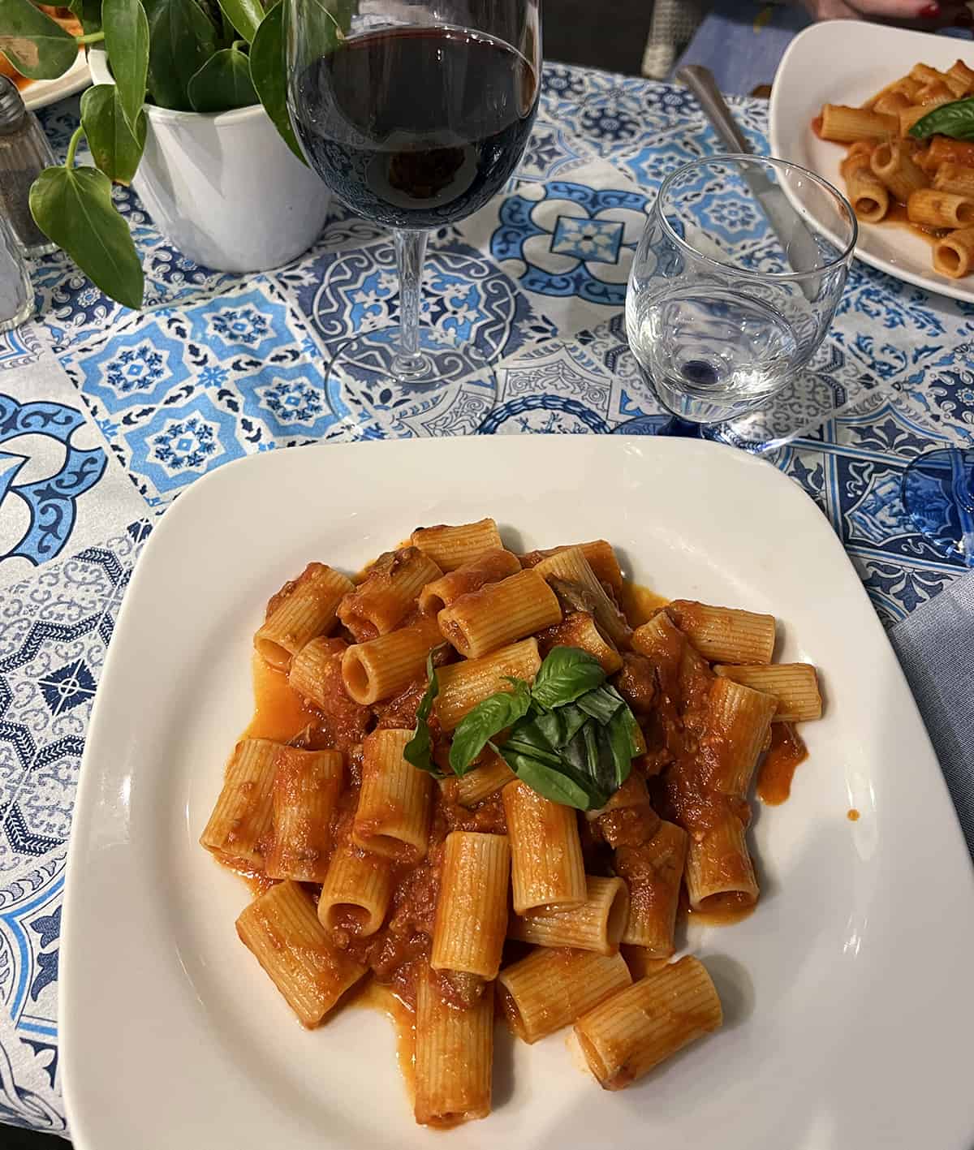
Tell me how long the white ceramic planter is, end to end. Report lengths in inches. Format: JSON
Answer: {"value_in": 4.3}
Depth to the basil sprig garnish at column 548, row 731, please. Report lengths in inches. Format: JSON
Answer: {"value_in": 17.6}
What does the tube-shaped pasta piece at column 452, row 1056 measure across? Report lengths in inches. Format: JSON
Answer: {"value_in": 0.8}
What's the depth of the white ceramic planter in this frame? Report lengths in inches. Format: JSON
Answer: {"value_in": 23.5}
